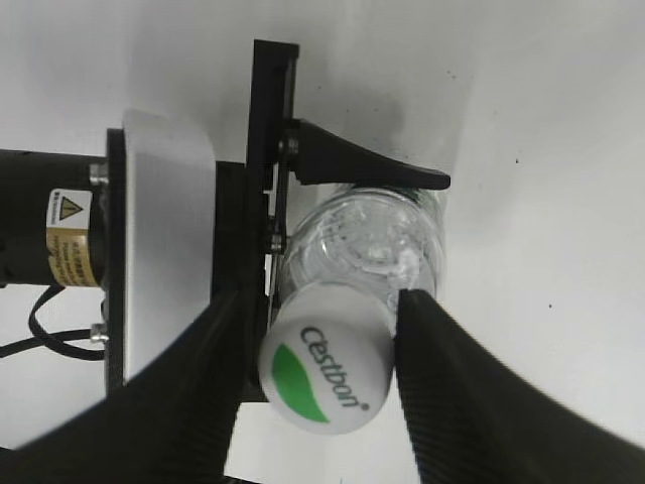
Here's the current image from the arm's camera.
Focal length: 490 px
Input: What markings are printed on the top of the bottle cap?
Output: The cap has the word "C'estbon" and a green leaf-like shape printed on it.
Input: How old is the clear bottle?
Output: Can't tell from the photo.
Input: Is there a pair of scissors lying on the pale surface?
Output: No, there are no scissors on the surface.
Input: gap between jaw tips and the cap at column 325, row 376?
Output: 0.6 inches
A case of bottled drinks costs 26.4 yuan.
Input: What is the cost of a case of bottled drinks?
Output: A case of bottled drinks costs 26.4 yuan.
